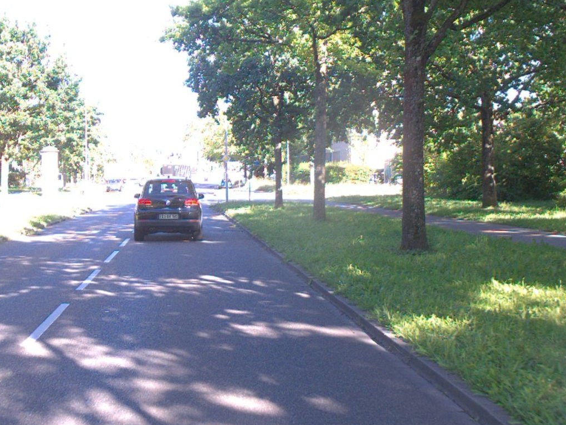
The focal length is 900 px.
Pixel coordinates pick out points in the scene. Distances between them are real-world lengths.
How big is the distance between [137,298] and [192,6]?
15184 millimetres

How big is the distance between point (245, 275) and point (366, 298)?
13.6ft

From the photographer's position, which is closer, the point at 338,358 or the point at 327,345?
the point at 338,358

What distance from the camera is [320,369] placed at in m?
7.48

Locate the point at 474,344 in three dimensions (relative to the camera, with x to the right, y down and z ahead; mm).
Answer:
(1595, 1053, 7716)

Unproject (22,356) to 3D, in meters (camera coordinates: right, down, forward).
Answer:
(-2.26, 1.20, 7.67)

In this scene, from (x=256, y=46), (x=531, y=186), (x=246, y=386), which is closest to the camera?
(x=246, y=386)

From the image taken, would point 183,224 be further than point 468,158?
No

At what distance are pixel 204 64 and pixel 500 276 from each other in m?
26.7

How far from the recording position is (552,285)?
40.2 ft

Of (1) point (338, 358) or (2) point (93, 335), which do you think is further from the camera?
(2) point (93, 335)

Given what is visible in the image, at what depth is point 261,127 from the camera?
41.9 meters

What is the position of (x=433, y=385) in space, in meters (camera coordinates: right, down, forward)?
(1.15, 1.27, 7.04)

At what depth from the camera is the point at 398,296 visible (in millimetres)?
10977

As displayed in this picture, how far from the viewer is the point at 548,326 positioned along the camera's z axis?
8545mm

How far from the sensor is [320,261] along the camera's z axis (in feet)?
49.4

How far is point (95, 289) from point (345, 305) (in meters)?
3.65

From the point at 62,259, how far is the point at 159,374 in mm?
11214

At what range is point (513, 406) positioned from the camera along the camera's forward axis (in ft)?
19.5

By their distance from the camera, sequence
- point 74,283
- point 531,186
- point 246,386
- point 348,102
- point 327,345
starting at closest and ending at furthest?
1. point 246,386
2. point 327,345
3. point 74,283
4. point 348,102
5. point 531,186

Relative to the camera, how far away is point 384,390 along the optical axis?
6.78m

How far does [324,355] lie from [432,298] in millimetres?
2629

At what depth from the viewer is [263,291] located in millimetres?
12950
